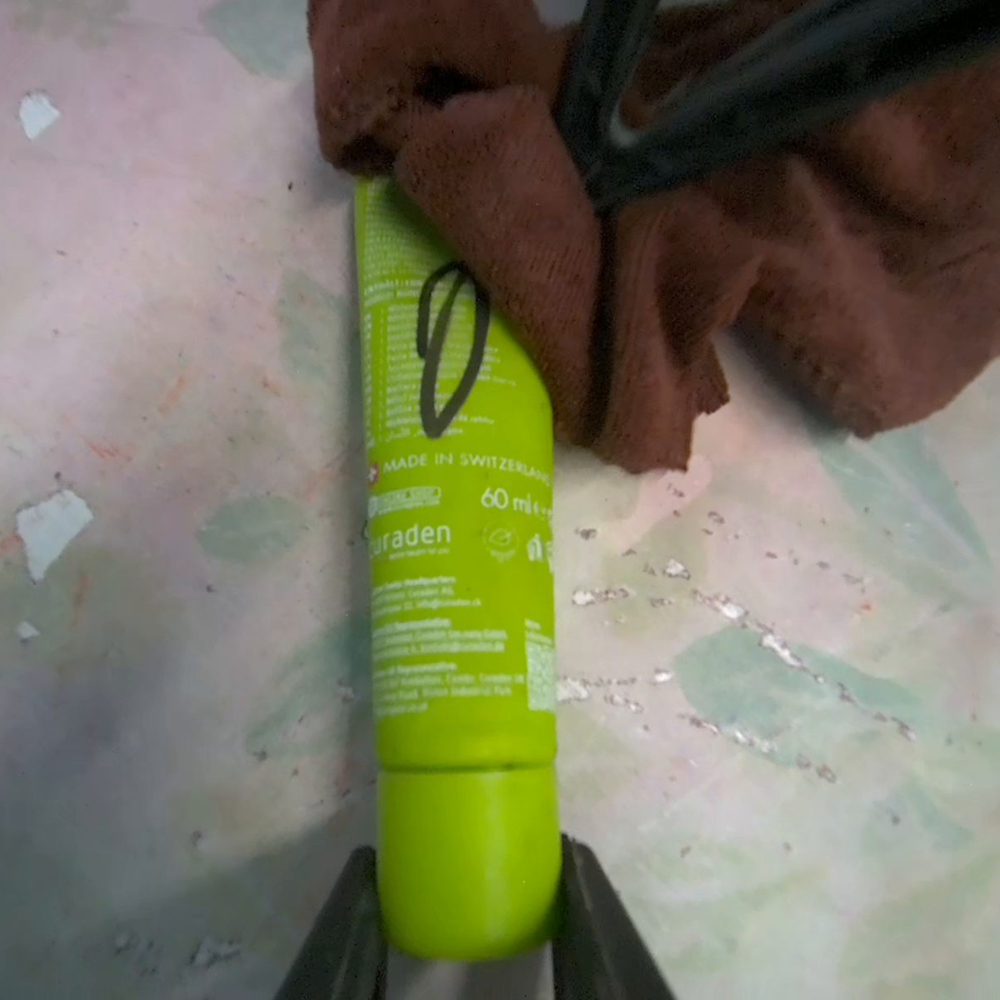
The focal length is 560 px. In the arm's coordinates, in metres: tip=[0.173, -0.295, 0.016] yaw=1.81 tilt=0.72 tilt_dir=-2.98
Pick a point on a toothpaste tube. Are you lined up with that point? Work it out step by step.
Toothpaste tube: pixel (461, 607)
Where the gripper would land if lowered straight down: (470, 845)
Error right in the image ≈ -0.003 m
Error up in the image ≈ 0.036 m
Image right, in the arm's axes = (cos(yaw), sin(yaw)) = (cos(1.81), sin(1.81)) = (-0.237, 0.972)
Image up, in the arm's axes = (-sin(yaw), cos(yaw)) = (-0.972, -0.237)
Move = error right × image right + error up × image up = -0.003 × (-0.237, 0.972) + 0.036 × (-0.972, -0.237) = (-0.034, -0.011) m
New position = tip + move = (0.173, -0.295) + (-0.034, -0.011) = (0.139, -0.306) m
Length of the move = √((-0.034)² + (-0.011)²) = 0.036 m
Lined up (within 0.02 m)? 0.036 ≥ 0.02, so no
